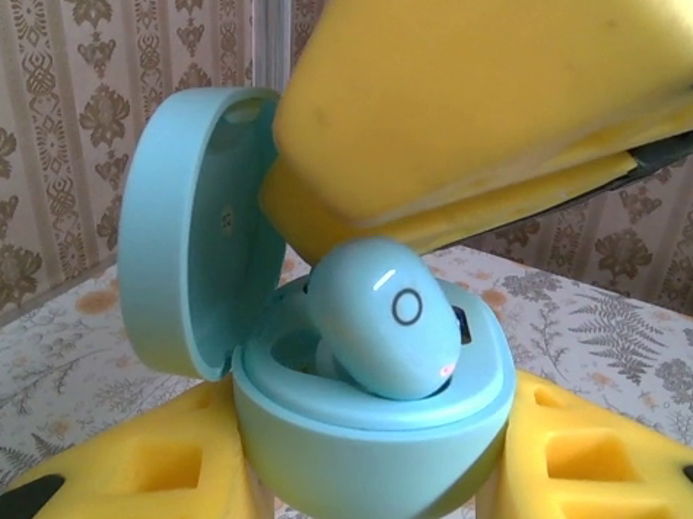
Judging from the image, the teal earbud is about 20 mm long.
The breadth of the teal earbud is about 14 mm.
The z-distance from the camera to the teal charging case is 62 mm.
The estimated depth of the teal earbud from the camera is 61 mm.
